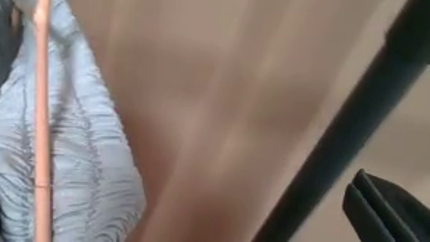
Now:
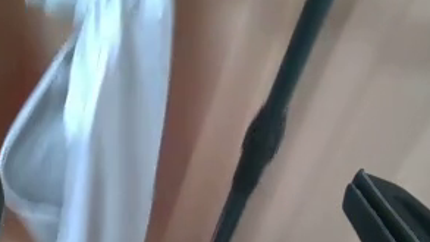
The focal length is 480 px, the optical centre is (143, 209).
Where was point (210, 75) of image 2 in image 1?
[160, 170]
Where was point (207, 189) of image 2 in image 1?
out of view
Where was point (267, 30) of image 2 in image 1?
[222, 133]
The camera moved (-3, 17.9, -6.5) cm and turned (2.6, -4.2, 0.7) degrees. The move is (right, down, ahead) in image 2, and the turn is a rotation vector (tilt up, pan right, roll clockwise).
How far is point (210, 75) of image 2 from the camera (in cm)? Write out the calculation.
In image 1: (160, 170)
Lens distortion: small
Corrected for the turn = (160, 170) rotated by (-2.6, 4.2, -0.7) degrees = (195, 191)
Disparity in y = 191 − 75 = 116 px
Pixels from centre = 191 − 209 = -18 px
Depth = (focal length × move down − pixels from centre × move ahead) ÷ disparity = (480 × 17.9 − (-18) × (-6.5)) ÷ 116 = (8592 − 117) ÷ 116 = 8475 ÷ 116 = 73.1 cm
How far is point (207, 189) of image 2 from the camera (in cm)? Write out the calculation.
In image 1: out of view, so can't triangulate
Depth by eye ≈ 91.3 cm
